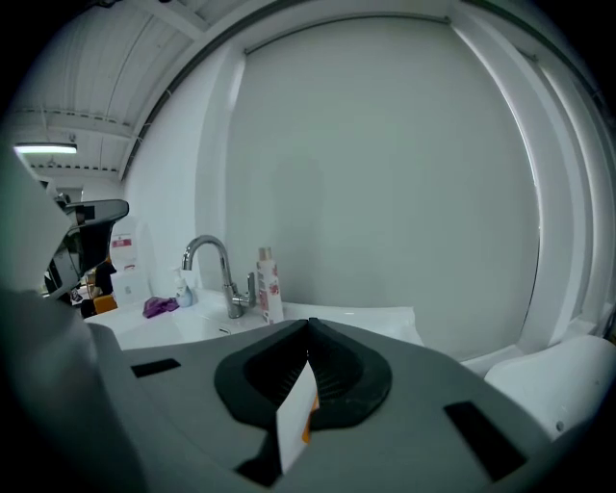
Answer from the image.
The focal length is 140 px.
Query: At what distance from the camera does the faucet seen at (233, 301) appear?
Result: Approximately 384 mm.
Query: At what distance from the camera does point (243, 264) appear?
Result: Approximately 648 mm.
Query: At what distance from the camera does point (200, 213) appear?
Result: Approximately 540 mm.
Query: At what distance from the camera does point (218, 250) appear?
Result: Approximately 369 mm.
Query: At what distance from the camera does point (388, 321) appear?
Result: Approximately 308 mm.
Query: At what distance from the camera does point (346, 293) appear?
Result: Approximately 505 mm.
